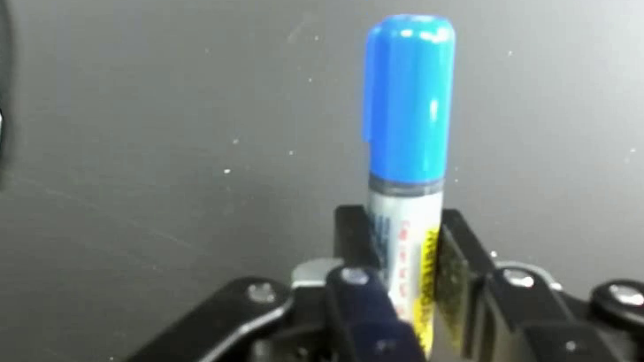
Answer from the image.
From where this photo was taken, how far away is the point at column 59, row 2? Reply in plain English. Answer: The point at column 59, row 2 lies at roughly 10 inches from the camera.
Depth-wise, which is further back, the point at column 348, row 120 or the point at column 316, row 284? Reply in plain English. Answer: From the camera's viewpoint, the farther of the point at column 348, row 120 and the point at column 316, row 284 is the point at column 348, row 120.
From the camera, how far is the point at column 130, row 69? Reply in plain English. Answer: In this image, the depth of the point at column 130, row 69 is roughly 11 inches.
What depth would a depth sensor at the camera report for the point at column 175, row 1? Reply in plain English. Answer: The point at column 175, row 1 lies at roughly 11 inches from the camera.
